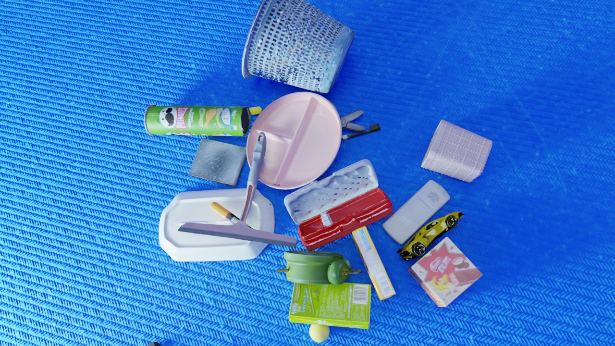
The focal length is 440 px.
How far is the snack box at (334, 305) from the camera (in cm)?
87.1
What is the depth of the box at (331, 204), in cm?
90.6
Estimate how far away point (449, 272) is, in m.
0.81
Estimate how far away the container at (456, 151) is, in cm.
91.3
